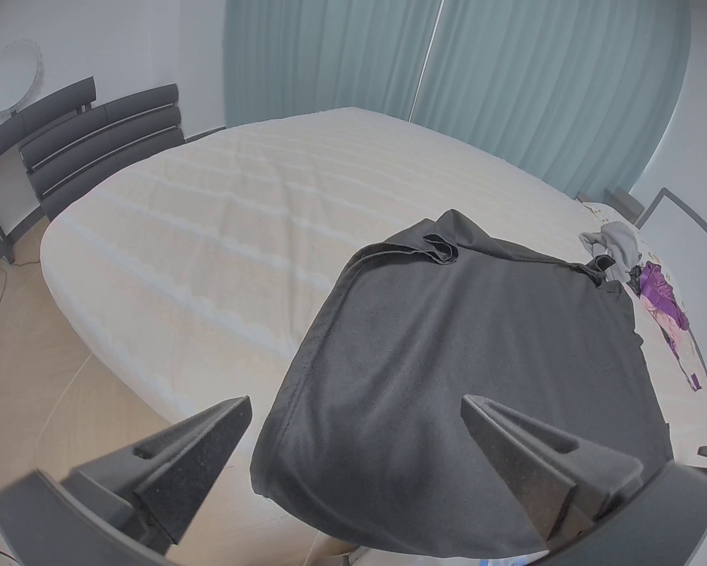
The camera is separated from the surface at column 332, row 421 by 13.9 cm.
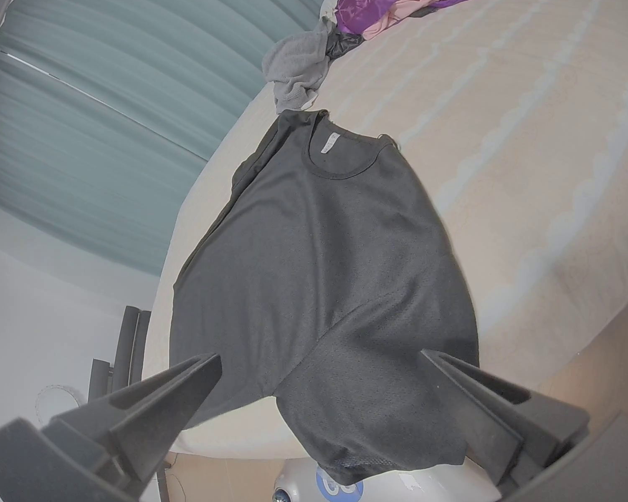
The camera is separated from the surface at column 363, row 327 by 14.3 cm.
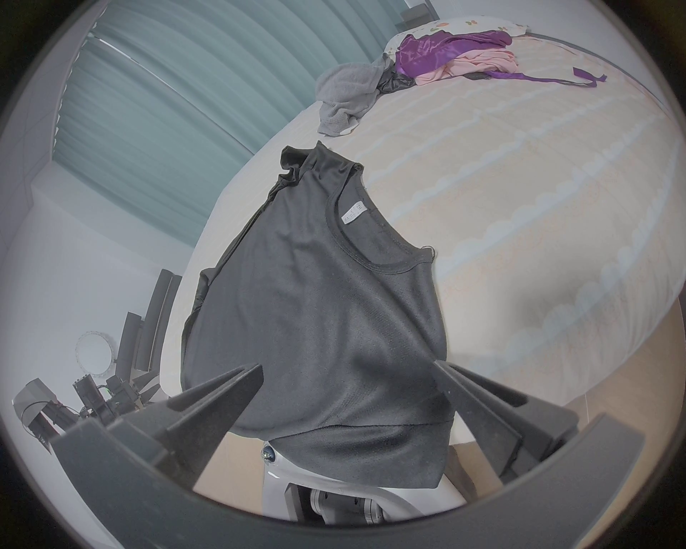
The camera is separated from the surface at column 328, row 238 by 21.1 cm.
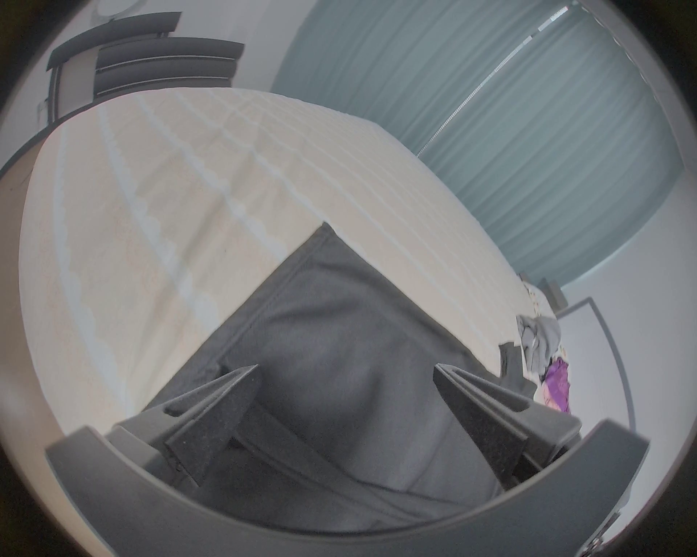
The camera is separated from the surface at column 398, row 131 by 120.1 cm.
